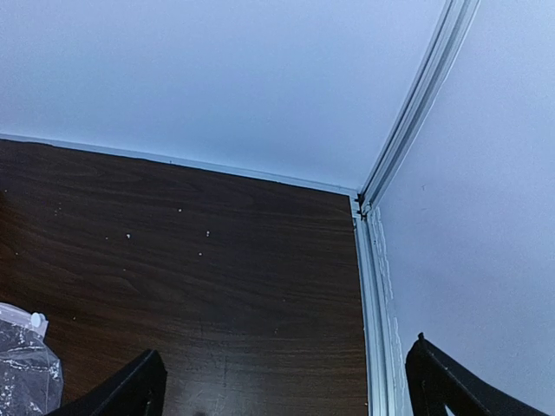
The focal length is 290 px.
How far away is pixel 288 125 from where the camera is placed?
0.454m

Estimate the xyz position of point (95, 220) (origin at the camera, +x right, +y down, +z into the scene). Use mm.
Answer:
(-269, 21, 367)

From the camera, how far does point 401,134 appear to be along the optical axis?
1.390 feet

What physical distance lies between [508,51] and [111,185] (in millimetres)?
571

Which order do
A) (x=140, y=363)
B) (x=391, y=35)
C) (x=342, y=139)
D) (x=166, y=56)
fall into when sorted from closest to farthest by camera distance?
(x=140, y=363) < (x=391, y=35) < (x=166, y=56) < (x=342, y=139)

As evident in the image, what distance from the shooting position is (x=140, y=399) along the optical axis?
75 mm

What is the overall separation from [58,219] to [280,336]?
0.357 metres

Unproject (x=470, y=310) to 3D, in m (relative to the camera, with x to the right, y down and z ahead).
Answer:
(0.191, 0.106, 0.243)

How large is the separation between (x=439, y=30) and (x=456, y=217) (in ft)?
0.851

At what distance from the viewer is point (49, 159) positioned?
1.399 ft

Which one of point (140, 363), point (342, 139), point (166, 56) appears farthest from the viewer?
point (342, 139)

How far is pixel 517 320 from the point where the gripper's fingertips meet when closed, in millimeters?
223

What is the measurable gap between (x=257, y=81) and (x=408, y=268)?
0.346 metres

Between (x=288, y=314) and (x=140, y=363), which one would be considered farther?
(x=288, y=314)

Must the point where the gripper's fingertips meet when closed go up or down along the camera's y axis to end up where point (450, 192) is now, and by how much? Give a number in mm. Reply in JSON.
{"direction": "up", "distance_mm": 71}

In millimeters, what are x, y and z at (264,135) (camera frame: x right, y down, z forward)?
(-27, -115, 469)

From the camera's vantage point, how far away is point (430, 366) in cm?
7.3

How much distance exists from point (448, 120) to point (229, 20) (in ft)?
1.061

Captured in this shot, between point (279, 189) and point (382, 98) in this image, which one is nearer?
point (382, 98)

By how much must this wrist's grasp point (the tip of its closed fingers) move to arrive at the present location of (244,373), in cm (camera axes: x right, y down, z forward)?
(-4.1, 12.4, 18.8)

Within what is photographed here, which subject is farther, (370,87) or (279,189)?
(279,189)

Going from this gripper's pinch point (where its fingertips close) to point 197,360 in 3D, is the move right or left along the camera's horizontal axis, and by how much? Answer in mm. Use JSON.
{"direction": "left", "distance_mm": 93}

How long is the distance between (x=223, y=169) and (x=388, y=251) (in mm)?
307

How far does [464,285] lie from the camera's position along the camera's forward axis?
0.262 meters

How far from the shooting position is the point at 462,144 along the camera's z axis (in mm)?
303

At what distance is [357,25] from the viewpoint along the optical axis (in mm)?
337

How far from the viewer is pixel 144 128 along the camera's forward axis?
1.522ft
